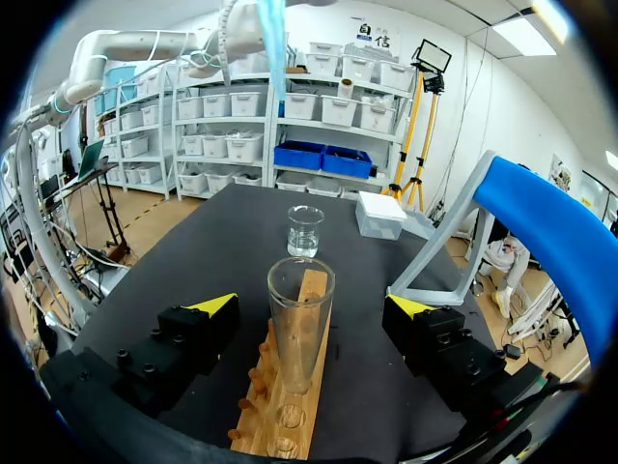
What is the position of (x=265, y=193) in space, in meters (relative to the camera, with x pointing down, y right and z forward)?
(-0.100, -0.149, 0.621)

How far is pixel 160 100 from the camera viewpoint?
1.438 meters

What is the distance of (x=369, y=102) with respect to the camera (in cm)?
137.8

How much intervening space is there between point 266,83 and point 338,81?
3.018 ft

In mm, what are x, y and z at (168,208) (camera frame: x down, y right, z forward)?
(-202, -1661, 1915)

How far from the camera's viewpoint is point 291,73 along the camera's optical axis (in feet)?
4.401

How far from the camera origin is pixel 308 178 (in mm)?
2076

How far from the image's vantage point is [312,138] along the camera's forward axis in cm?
212.8

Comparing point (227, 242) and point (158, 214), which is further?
point (158, 214)

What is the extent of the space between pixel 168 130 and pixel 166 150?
11.27 inches

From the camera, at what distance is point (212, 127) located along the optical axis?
2066mm

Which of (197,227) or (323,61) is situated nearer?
(197,227)

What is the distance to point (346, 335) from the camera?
24.9cm

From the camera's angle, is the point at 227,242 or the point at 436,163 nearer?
the point at 227,242

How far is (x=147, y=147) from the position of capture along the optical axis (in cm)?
218.9

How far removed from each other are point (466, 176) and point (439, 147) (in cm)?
57.3

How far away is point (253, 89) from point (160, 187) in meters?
1.688
